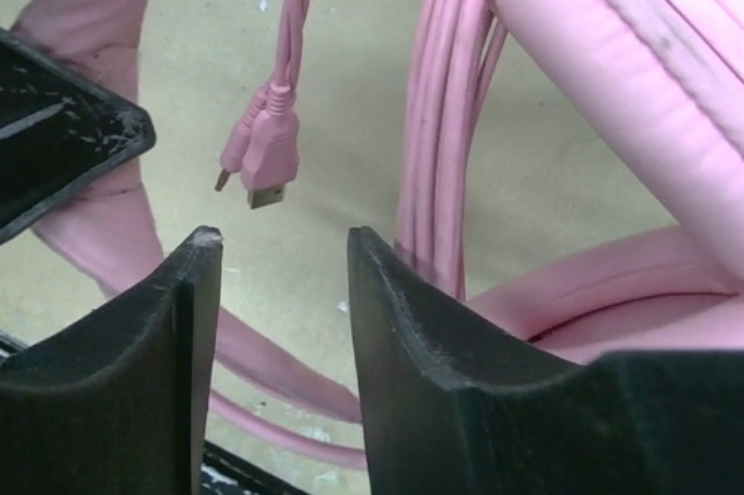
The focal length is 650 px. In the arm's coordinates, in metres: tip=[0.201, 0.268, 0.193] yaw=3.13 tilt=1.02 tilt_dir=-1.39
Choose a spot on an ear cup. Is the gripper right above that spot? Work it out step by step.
Ear cup: at (722, 51)
Going straight down, the gripper lands at: (396, 237)
Error right in the picture ~ 0.084 m
Error up in the picture ~ 0.031 m
Picture right, in the arm's axes = (cos(yaw), sin(yaw)) = (cos(3.13), sin(3.13)) = (-1.000, 0.012)
Picture up, in the arm's axes = (-sin(yaw), cos(yaw)) = (-0.012, -1.000)
Move = error right * picture right + error up * picture up = 0.084 * (-1.000, 0.012) + 0.031 * (-0.012, -1.000) = (-0.084, -0.030) m
New position = tip + move = (0.201, 0.268) + (-0.084, -0.030) = (0.117, 0.238) m
Distance to move = sqrt((-0.084)**2 + (-0.030)**2) = 0.089 m
Lined up (within 0.02 m)? 0.089 >= 0.02, so no
